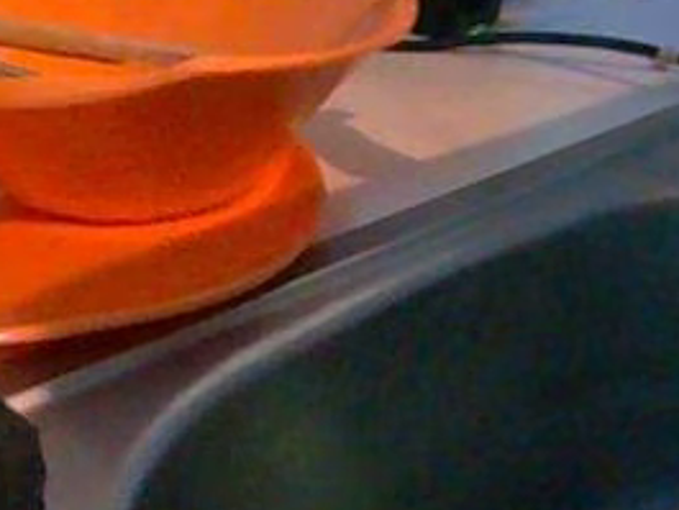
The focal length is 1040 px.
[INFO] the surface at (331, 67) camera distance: 29 centimeters
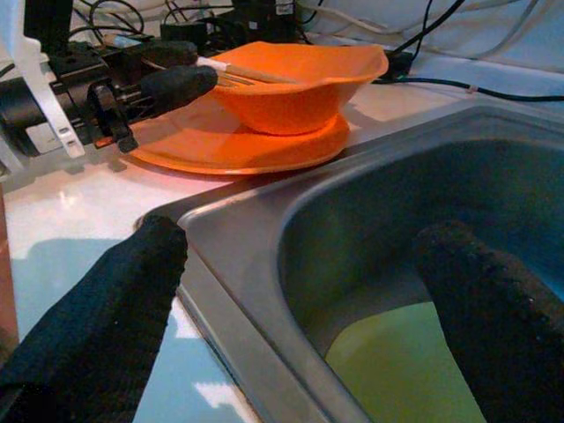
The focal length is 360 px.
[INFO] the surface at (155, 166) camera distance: 29 centimeters
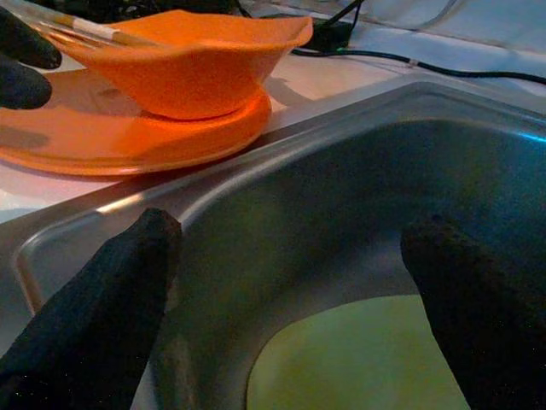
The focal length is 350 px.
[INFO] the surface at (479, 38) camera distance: 38 centimeters
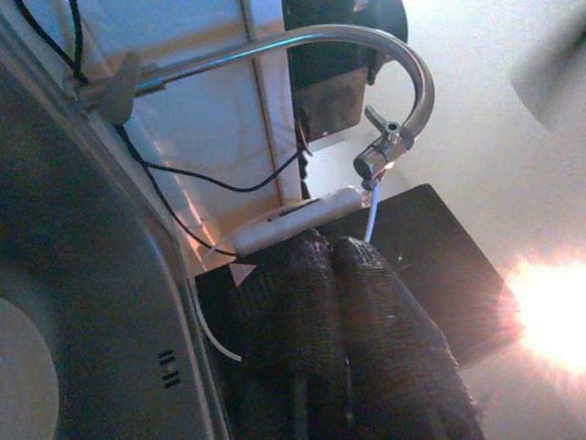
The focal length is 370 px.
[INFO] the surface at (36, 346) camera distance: 38 centimeters
